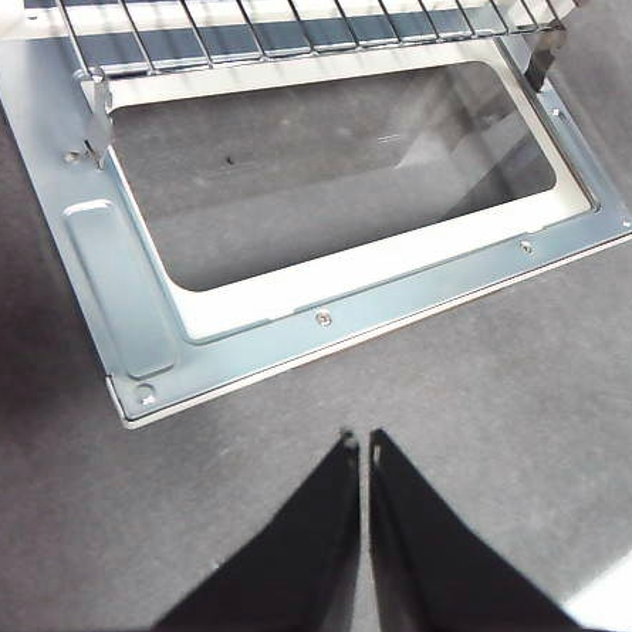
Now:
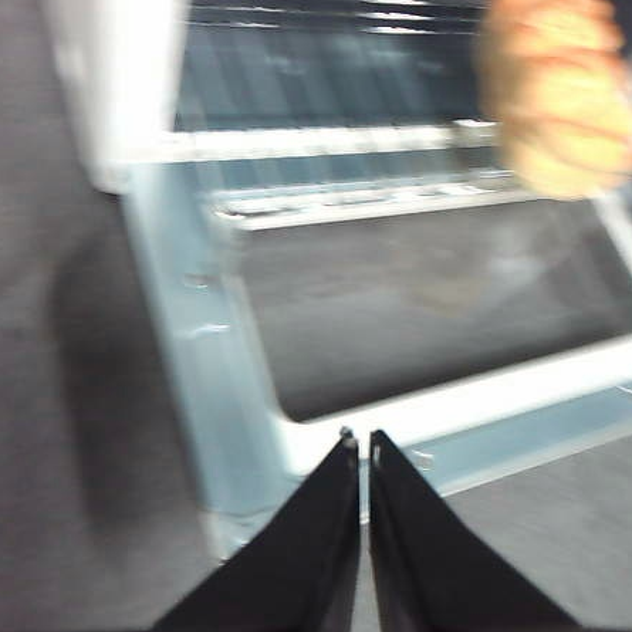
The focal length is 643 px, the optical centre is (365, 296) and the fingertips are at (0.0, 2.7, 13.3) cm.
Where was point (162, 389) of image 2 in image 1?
[54, 276]
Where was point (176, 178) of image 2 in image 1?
[48, 53]
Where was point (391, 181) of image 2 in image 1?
[278, 51]
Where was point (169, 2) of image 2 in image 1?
out of view
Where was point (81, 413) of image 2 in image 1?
out of view
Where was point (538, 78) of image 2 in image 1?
out of view
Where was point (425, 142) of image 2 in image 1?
[312, 12]
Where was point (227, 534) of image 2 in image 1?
[126, 396]
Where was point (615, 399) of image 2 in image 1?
[509, 251]
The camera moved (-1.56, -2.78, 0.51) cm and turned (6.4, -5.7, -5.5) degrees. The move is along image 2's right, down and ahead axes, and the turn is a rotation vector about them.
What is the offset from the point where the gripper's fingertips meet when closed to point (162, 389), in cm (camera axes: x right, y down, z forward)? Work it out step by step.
In image 1: (54, 276)
Lens distortion: small
Corrected for the turn = (54, 276) rotated by (-6.4, 5.7, 5.5) degrees = (129, 322)
Disparity in y = 322 - 389 = -67 px
Pixels from centre = 322 - 296 = 26 px
Depth = (focal length * move down - pixels from centre * move ahead) / disparity = (643 * (-2.78) - 26 * 0.51) / (-67) = (-1787.54 - 13.26) / (-67) = -1800.8 / (-67) = 26.9 cm
Right of the camera = (x - centre x) * depth / focal length = (162 - 365) * 26.9 / 643 = -8.5 cm
Down from the camera = (y - centre y) * depth / focal length = (389 - 296) * 26.9 / 643 = 3.9 cm
Offset = (right, down, depth) - fingertips = (-8.5, 3.9, 26.9) - (0.0, 2.7, 13.3) = (-8.5, 1.2, 13.6) cm
If I closed now, would that point be between the fingertips? no
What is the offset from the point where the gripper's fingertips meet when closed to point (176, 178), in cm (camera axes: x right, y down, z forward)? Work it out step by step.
In image 1: (48, 53)
Lens distortion: small
Corrected for the turn = (48, 53) rotated by (-6.4, 5.7, 5.5) degrees = (153, 116)
Disparity in y = 116 - 178 = -62 px
Pixels from centre = 116 - 296 = -180 px
Depth = (focal length * move down - pixels from centre * move ahead) / disparity = (643 * (-2.78) - (-180) * 0.51) / (-62) = (-1787.54 - (-91.8)) / (-62) = -1695.74 / (-62) = 27.4 cm
Right of the camera = (x - centre x) * depth / focal length = (176 - 365) * 27.4 / 643 = -8.1 cm
Down from the camera = (y - centre y) * depth / focal length = (178 - 296) * 27.4 / 643 = -5.0 cm
Offset = (right, down, depth) - fingertips = (-8.1, -5.0, 27.4) - (0.0, 2.7, 13.3) = (-8.1, -7.7, 14.1) cm
If I closed now, would that point be between the fingertips? no
